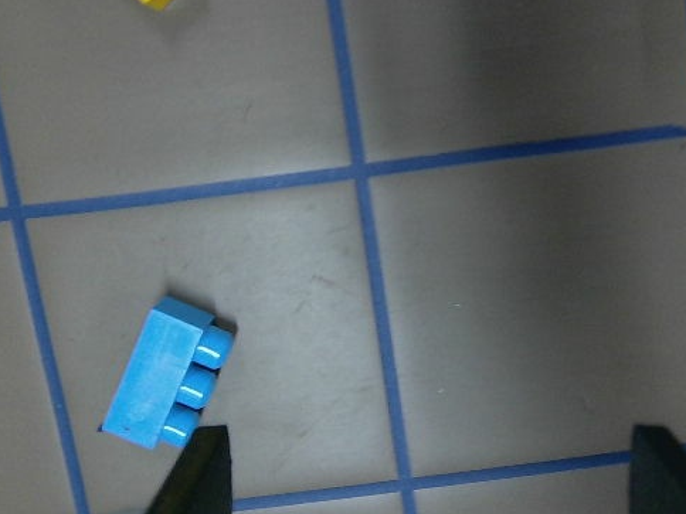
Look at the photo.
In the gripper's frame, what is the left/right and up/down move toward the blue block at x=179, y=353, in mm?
Left by 151 millimeters, down by 76 millimeters.
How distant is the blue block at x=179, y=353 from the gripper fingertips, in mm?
Approximately 319 millimeters.
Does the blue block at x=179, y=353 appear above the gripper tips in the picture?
Yes.
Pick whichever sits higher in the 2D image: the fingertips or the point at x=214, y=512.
The fingertips.
